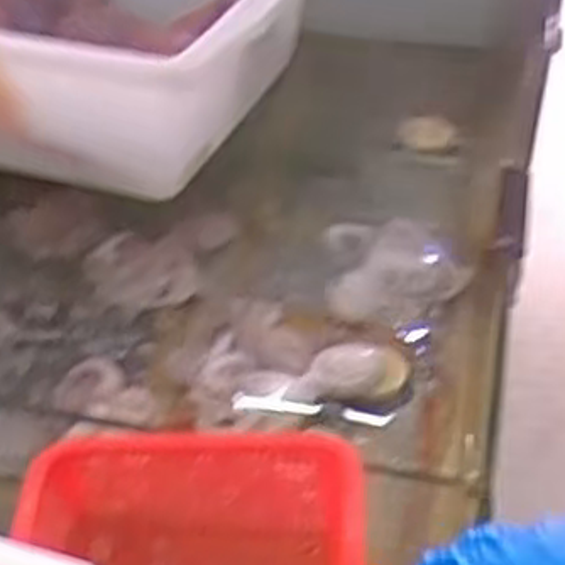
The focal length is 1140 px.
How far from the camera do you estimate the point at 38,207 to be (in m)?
0.934

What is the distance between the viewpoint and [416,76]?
1.193 m

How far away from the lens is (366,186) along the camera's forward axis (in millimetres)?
1001

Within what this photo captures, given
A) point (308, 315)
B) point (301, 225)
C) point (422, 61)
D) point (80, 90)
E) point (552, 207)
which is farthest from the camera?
point (552, 207)

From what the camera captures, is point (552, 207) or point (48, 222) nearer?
point (48, 222)

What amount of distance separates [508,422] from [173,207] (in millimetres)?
1007

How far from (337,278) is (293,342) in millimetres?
79

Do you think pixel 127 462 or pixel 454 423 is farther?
pixel 454 423

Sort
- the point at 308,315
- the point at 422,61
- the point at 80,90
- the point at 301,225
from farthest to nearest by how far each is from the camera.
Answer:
the point at 422,61, the point at 301,225, the point at 308,315, the point at 80,90

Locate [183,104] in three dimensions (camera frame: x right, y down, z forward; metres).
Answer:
(-0.071, -0.126, 0.821)

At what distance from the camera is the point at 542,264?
198.7cm

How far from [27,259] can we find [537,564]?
618 millimetres

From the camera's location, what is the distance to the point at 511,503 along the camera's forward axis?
1787 millimetres

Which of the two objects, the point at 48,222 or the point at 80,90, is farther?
the point at 48,222

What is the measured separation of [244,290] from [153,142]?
14.7cm

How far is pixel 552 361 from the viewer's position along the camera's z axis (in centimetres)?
188.8

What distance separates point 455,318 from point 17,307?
345 millimetres

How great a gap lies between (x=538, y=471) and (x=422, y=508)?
1179mm

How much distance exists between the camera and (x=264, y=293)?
0.918 metres

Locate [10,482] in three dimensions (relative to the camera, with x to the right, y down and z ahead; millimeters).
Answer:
(-178, 131, 729)

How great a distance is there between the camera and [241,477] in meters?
0.688

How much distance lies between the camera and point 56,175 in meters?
0.875

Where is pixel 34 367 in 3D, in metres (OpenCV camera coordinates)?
(-0.181, 0.062, 0.818)
